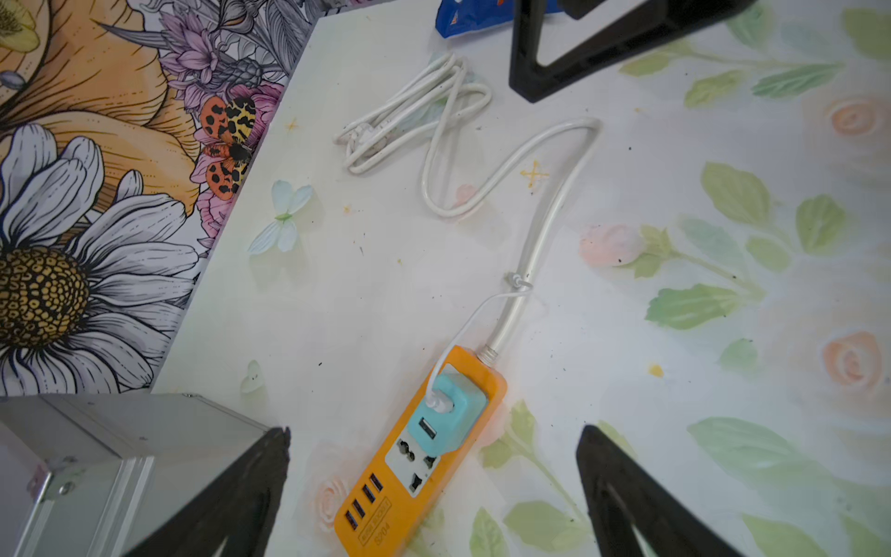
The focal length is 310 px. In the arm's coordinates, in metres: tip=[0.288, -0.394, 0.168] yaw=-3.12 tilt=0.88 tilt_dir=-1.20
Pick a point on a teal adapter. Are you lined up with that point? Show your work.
Teal adapter: pixel (437, 430)
Going straight down, the gripper lands at: (519, 409)
Gap right in the image ≈ -0.050 m
Gap up in the image ≈ -0.011 m
Image right, in the arm's axes = (cos(yaw), sin(yaw)) = (cos(-3.12), sin(-3.12)) = (-1.000, -0.022)
Image up, in the arm's axes = (-sin(yaw), cos(yaw)) = (0.022, -1.000)
Move = gap right · image right + gap up · image up = -0.050 · (-1.000, -0.022) + (-0.011) · (0.022, -1.000) = (0.050, 0.012) m
New position = tip + move = (0.288, -0.394) + (0.050, 0.012) = (0.338, -0.382) m
Length of the move = √(0.050² + 0.012²) = 0.051 m
Lined up (within 0.02 m)? 0.051 ≥ 0.02, so no
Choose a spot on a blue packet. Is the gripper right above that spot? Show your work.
Blue packet: pixel (459, 20)
Going straight down, the gripper lands at: (519, 409)
Gap right in the image ≈ -0.030 m
Gap up in the image ≈ 0.396 m
Image right, in the arm's axes = (cos(yaw), sin(yaw)) = (cos(-3.12), sin(-3.12)) = (-1.000, -0.022)
Image up, in the arm's axes = (-sin(yaw), cos(yaw)) = (0.022, -1.000)
Move = gap right · image right + gap up · image up = -0.030 · (-1.000, -0.022) + 0.396 · (0.022, -1.000) = (0.039, -0.395) m
New position = tip + move = (0.288, -0.394) + (0.039, -0.395) = (0.327, -0.789) m
Length of the move = √(0.039² + (-0.395)²) = 0.397 m
Lined up (within 0.02 m)? 0.397 ≥ 0.02, so no
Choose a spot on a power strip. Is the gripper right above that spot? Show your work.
Power strip: pixel (403, 480)
Going straight down, the gripper lands at: (519, 409)
Gap right in the image ≈ -0.081 m
Gap up in the image ≈ -0.044 m
Image right, in the arm's axes = (cos(yaw), sin(yaw)) = (cos(-3.12), sin(-3.12)) = (-1.000, -0.022)
Image up, in the arm's axes = (-sin(yaw), cos(yaw)) = (0.022, -1.000)
Move = gap right · image right + gap up · image up = -0.081 · (-1.000, -0.022) + (-0.044) · (0.022, -1.000) = (0.080, 0.046) m
New position = tip + move = (0.288, -0.394) + (0.080, 0.046) = (0.368, -0.348) m
Length of the move = √(0.080² + 0.046²) = 0.092 m
Lined up (within 0.02 m)? 0.092 ≥ 0.02, so no
